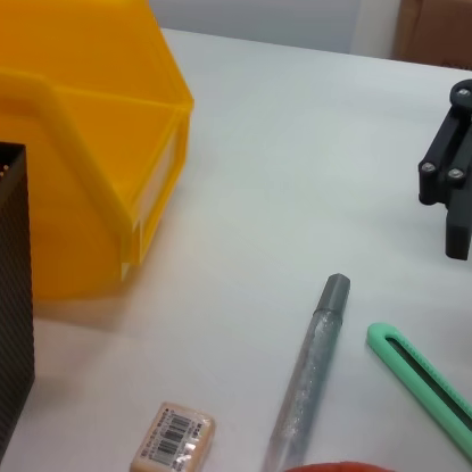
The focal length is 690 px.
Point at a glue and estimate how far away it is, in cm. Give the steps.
Pixel: (307, 380)
Edges: (294, 370), (326, 380)
Size in pixels = sqrt((326 - 294)^2 + (380 - 370)^2) = 34 px
Real size: about 1.5 cm
Distance = focal length * real size / size in pixels = 690 * 1.5 / 34 = 30.4 cm
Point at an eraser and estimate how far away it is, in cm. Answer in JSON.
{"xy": [174, 438], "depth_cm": 25.7}
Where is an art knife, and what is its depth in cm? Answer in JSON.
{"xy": [432, 388], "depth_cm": 29.9}
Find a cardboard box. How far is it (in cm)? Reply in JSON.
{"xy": [455, 24], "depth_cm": 231.3}
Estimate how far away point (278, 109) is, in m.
0.558
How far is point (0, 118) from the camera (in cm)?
27.4
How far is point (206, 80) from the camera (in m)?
0.599
